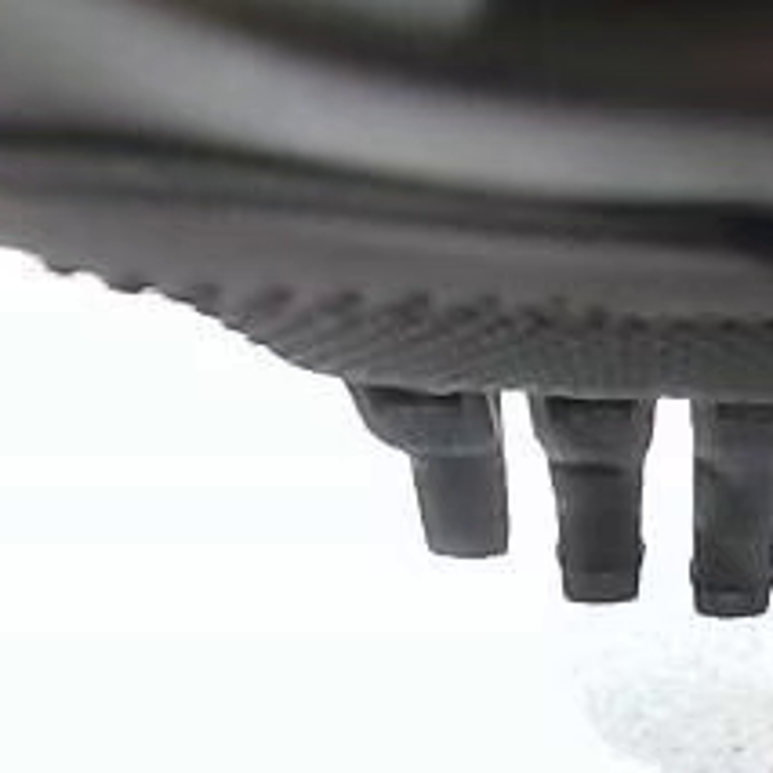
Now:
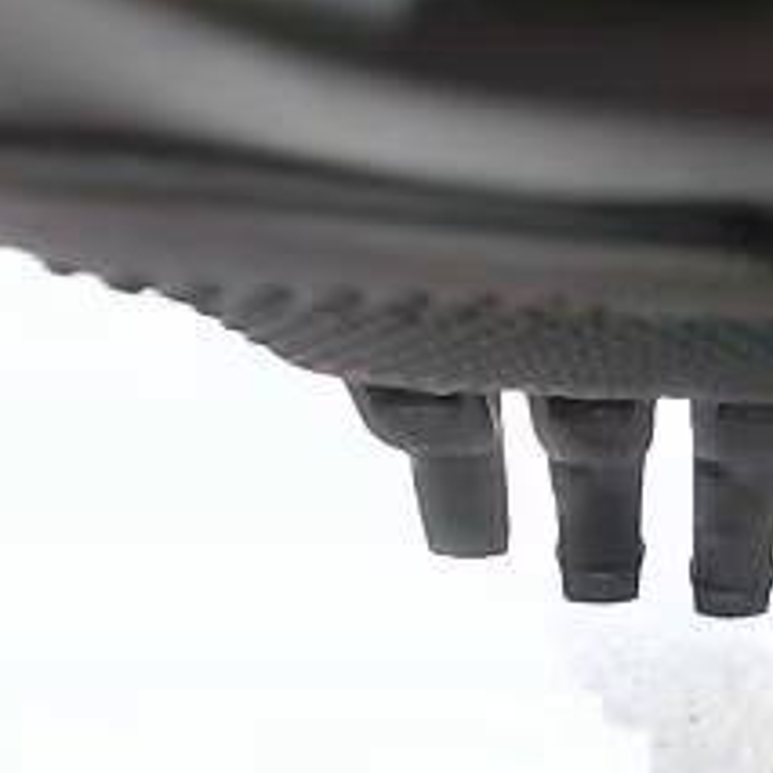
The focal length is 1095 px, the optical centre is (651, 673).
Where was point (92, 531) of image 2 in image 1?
[139, 545]
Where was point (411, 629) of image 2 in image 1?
[454, 652]
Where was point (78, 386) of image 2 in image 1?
[130, 400]
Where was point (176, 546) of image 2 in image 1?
[222, 562]
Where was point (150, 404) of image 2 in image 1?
[201, 420]
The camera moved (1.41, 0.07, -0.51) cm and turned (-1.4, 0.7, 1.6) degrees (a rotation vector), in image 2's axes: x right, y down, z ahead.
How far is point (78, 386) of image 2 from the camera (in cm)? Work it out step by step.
Match in image 1: (130, 400)
Lens distortion: small
Without the rotation = (130, 400) rotated by (1.4, -0.7, -1.6) degrees = (102, 385)
Disparity in x = 102 - 78 = 24 px
Pixels from centre = 102 - 651 = -549 px
Depth = (focal length * move right - pixels from centre * move ahead) / disparity = (1095 * 1.41 - (-549) * (-0.51)) / 24 = (1543.95 - 279.99) / 24 = 1263.96 / 24 = 52.7 cm
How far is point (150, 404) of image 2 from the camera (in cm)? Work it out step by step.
Match in image 1: (201, 420)
Lens distortion: small
Without the rotation = (201, 420) rotated by (1.4, -0.7, -1.6) degrees = (175, 403)
Disparity in x = 175 - 150 = 25 px
Pixels from centre = 175 - 651 = -476 px
Depth = (focal length * move right - pixels from centre * move ahead) / disparity = (1095 * 1.41 - (-476) * (-0.51)) / 25 = (1543.95 - 242.76) / 25 = 1301.19 / 25 = 52.0 cm
